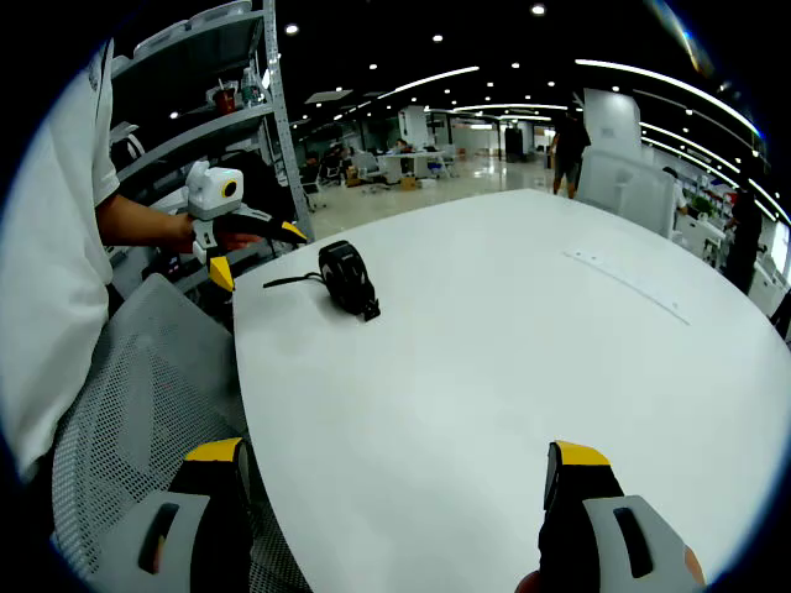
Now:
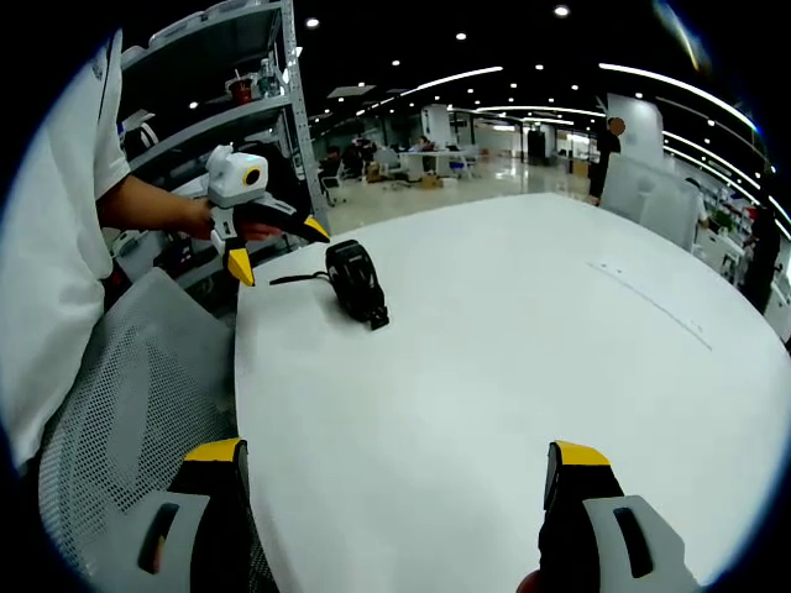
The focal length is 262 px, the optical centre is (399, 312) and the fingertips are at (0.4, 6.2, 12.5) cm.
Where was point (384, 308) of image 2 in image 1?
[376, 301]
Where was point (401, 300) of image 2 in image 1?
[390, 295]
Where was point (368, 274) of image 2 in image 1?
[360, 272]
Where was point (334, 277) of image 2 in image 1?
[327, 275]
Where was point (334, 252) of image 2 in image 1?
[327, 252]
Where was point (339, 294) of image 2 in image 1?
[332, 292]
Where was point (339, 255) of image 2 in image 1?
[332, 254]
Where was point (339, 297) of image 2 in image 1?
[332, 294]
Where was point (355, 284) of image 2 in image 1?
[348, 281]
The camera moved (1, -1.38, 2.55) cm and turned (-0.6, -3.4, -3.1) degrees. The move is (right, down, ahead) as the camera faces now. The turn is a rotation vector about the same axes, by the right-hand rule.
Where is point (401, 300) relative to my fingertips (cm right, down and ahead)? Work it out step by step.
In image 1: (390, 295)
Lens distortion: small
Corrected for the turn = (390, 295) rotated by (0.6, 3.4, 3.1) degrees = (407, 292)
Parallax in y = 292 - 300 = -8 px, too small to triangulate
Estimated depth ~ 35.5 cm
Right of the camera = (x - centre x) * depth / focal length = (401 - 399) * 35.5 / 262 = 0.3 cm
Down from the camera = (y - centre y) * depth / focal length = (300 - 312) * 35.5 / 262 = -1.6 cm
Offset = (right, down, depth) - fingertips = (0.3, -1.6, 35.5) - (0.4, 6.2, 12.5) = (-0.1, -7.8, 23.0) cm
Between the fingers? no
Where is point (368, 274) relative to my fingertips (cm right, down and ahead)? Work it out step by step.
In image 1: (360, 272)
Lens distortion: small
Corrected for the turn = (360, 272) rotated by (0.6, 3.4, 3.1) degrees = (378, 268)
Parallax in x = 378 - 368 = 10 px
Pixels from centre = 378 - 399 = -21 px
Depth = (focal length * move right - pixels from centre * move ahead) / parallax = (262 * 1 - (-21) * 2.55) / 10 = (262 - (-53.55)) / 10 = 315.55 / 10 = 31.6 cm
Right of the camera = (x - centre x) * depth / focal length = (368 - 399) * 31.6 / 262 = -3.7 cm
Down from the camera = (y - centre y) * depth / focal length = (274 - 312) * 31.6 / 262 = -4.6 cm
Offset = (right, down, depth) - fingertips = (-3.7, -4.6, 31.6) - (0.4, 6.2, 12.5) = (-4.1, -10.8, 19.1) cm
Between the fingers? no
